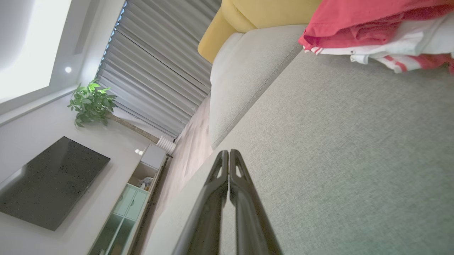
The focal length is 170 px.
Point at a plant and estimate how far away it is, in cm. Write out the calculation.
Location: (90, 104)
Opposite edges: (90, 82), (93, 122)
Span in the image = √((93 - 90)² + (122 - 82)²) = 40 px
Physical span ≈ 69.4 cm
Distance from the camera = focal length · physical span / span in the image = 170 · 69.4 / 40 = 295.0 cm
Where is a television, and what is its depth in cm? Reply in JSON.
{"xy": [49, 180], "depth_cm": 196.6}
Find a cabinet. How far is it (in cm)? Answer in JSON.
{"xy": [131, 209], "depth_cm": 210.2}
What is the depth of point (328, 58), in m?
0.264
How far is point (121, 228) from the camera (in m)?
1.983
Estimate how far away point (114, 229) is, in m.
1.991
